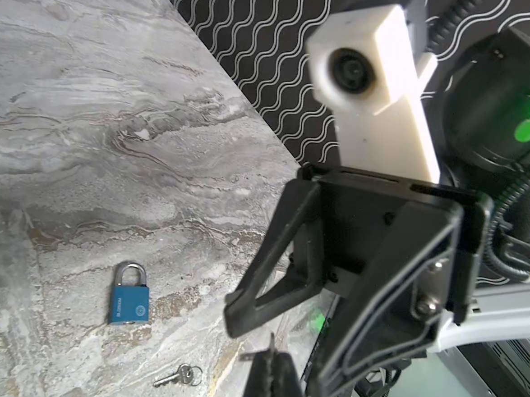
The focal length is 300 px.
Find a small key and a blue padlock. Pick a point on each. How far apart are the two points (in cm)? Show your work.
Small key: pixel (182, 376), depth: about 32.8 cm
Blue padlock: pixel (128, 310), depth: about 31.4 cm
Offset across the image: about 8.8 cm
Depth offset = 32.8 - 31.4 = 1.4 cm
Distance = sqrt(offset across the image^2 + depth offset^2) = sqrt(8.8^2 + 1.4^2) = 8.9 cm
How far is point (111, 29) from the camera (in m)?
0.517
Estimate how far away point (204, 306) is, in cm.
38.3
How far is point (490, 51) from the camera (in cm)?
16.6
